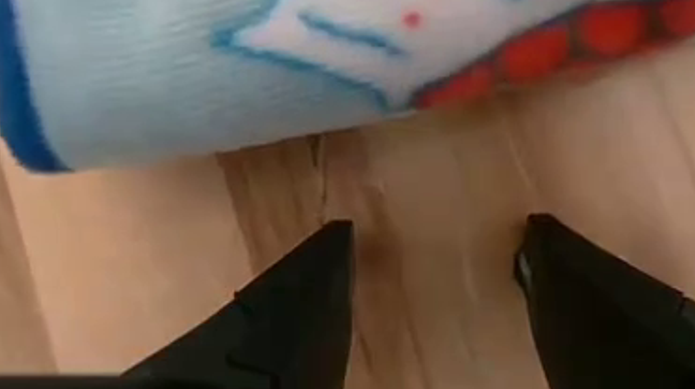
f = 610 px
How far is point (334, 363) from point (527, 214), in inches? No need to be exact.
It's about 2 inches.

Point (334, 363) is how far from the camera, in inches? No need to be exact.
3 inches from the camera.

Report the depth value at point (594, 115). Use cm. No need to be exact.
It's about 11 centimetres away.

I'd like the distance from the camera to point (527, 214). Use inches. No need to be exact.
4 inches or so.

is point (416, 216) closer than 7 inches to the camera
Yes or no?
yes

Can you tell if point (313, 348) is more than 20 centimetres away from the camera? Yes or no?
no

